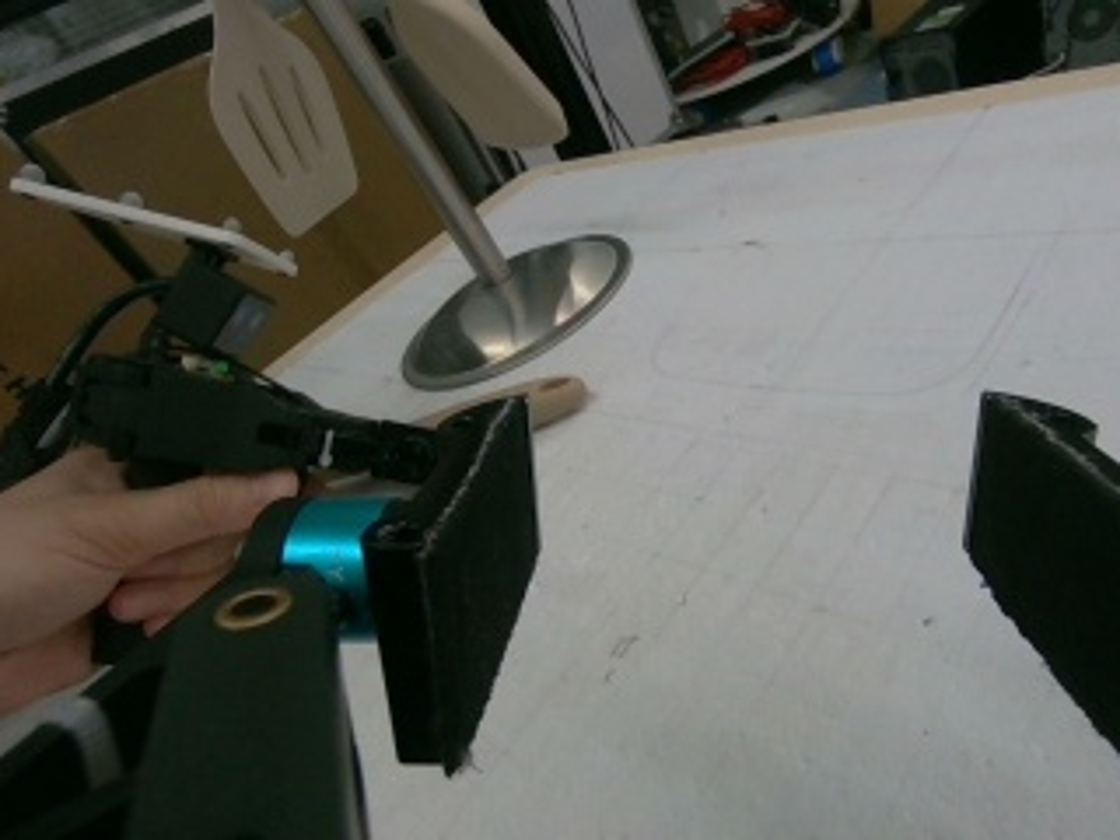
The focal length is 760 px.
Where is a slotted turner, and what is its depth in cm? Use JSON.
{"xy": [274, 113], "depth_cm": 38.5}
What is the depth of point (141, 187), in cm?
162.3
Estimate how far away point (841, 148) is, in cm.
42.8
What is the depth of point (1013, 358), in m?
0.240
